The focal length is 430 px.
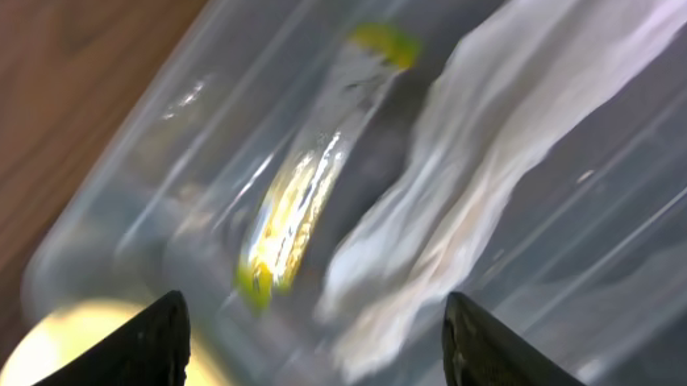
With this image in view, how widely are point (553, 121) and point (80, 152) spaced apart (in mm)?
257

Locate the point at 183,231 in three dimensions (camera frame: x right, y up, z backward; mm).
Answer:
(-89, -21, -231)

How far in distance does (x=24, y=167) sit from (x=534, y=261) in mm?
303

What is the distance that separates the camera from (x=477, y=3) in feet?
0.61

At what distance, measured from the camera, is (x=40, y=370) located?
23.9 centimetres

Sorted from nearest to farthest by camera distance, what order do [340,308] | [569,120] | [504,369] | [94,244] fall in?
[504,369]
[569,120]
[340,308]
[94,244]

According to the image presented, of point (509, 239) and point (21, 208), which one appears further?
point (21, 208)

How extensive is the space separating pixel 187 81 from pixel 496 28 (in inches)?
6.24

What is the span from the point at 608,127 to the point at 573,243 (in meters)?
0.05

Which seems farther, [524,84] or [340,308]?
[340,308]

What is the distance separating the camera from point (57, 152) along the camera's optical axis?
10.07 inches

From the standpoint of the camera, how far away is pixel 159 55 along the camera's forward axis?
23.4cm

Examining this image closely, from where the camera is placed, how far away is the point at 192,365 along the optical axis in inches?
8.69

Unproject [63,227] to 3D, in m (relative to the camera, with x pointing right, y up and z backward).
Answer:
(-0.175, -0.022, -0.254)

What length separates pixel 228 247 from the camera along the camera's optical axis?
0.734 ft

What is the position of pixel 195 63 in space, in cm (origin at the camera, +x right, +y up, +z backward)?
(-8.2, 7.1, -22.7)

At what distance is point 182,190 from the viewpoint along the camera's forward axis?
231mm

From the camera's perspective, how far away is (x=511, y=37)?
17.7 cm

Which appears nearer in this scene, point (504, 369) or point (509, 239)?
point (504, 369)

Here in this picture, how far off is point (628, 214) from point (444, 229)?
72 millimetres

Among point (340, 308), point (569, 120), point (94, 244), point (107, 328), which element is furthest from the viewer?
point (94, 244)

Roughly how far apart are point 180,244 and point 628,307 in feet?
0.69

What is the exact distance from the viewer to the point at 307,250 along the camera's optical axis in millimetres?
213
